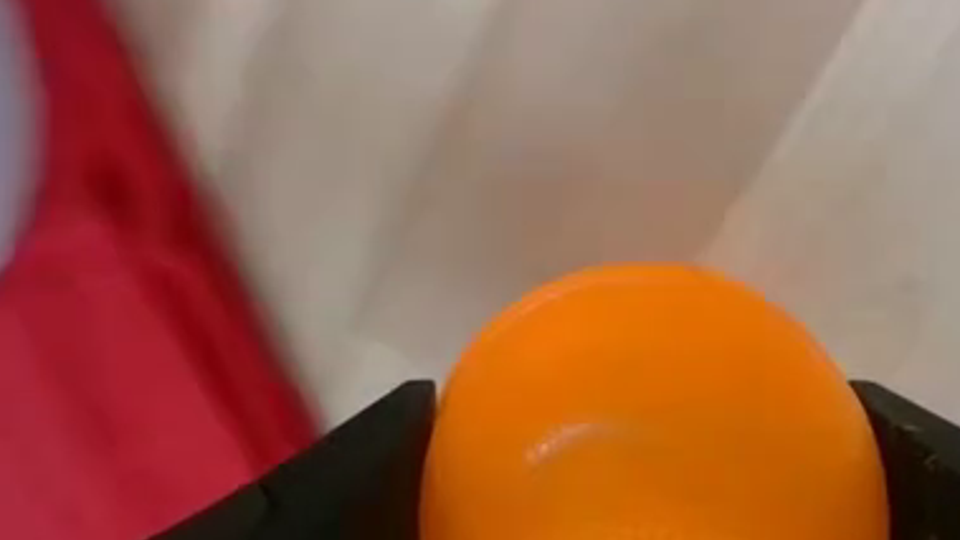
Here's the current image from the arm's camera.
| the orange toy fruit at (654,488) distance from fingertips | 3.4 centimetres |
